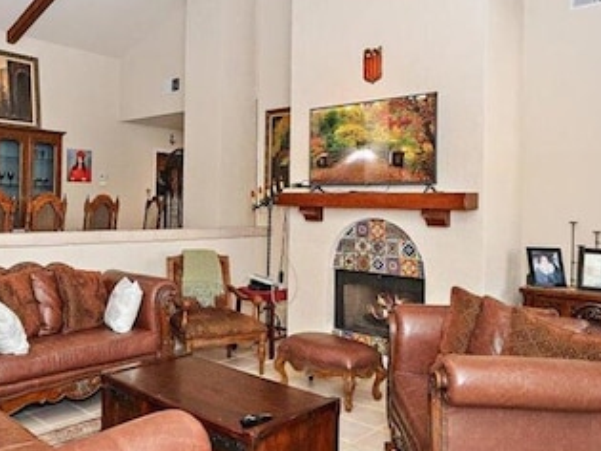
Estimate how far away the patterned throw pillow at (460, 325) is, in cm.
283.6
